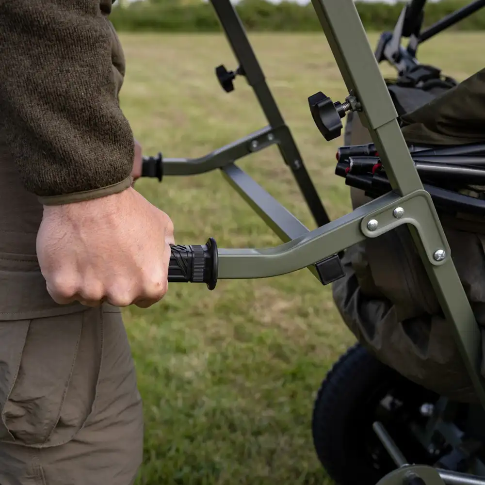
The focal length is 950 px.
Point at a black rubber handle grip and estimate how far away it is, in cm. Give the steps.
Location: (194, 264)
Endpoints: (168, 266), (218, 261)
Apparent size = √((218 - 168)² + (266 - 261)²) = 50 px
Physical size ≈ 4.1 cm
Depth = focal length × physical size / apparent size = 950 × 4.1 / 50 = 77.9 cm
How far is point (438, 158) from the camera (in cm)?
84.8
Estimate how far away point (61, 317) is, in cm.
81.7
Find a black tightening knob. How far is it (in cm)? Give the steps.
Location: (327, 115)
Endpoints: (316, 92), (337, 137)
Apparent size = √((337 - 316)² + (137 - 92)²) = 50 px
Physical size ≈ 4.1 cm
Depth = focal length × physical size / apparent size = 950 × 4.1 / 50 = 77.9 cm
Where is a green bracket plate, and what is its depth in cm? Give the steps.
Location: (414, 217)
Endpoints: (374, 211), (445, 237)
Apparent size = √((445 - 374)² + (237 - 211)²) = 76 px
Physical size ≈ 6.4 cm
Depth = focal length × physical size / apparent size = 950 × 6.4 / 76 = 80.0 cm
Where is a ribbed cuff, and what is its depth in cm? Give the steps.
Location: (87, 194)
Endpoints: (41, 203), (132, 182)
Apparent size = √((132 - 41)² + (203 - 182)²) = 93 px
Physical size ≈ 7.0 cm
Depth = focal length × physical size / apparent size = 950 × 7.0 / 93 = 71.5 cm
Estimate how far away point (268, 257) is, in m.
0.80
